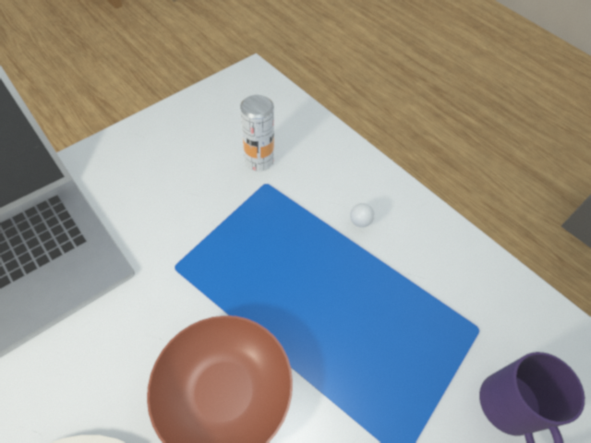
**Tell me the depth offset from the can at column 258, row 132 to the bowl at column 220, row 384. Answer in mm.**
-116 mm

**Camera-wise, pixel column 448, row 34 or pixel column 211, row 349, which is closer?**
Pixel column 211, row 349

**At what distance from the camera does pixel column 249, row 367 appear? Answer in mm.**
582 mm

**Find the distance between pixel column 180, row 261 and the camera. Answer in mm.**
665 mm

